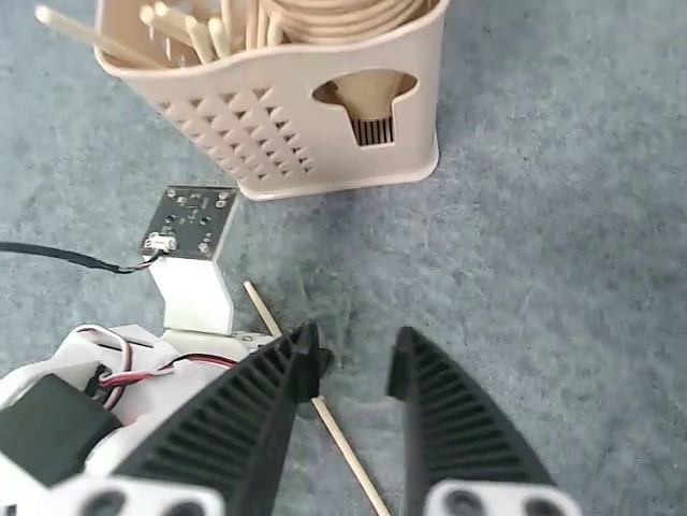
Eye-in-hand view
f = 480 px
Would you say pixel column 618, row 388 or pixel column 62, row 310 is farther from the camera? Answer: pixel column 62, row 310
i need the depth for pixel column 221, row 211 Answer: 21.4 centimetres
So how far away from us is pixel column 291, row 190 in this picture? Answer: 34.5 centimetres
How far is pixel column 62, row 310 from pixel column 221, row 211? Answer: 21.5 centimetres
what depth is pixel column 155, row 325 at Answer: 33.9 centimetres
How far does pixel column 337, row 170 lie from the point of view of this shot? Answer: 32.1 centimetres
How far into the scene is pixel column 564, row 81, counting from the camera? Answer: 33.5 centimetres
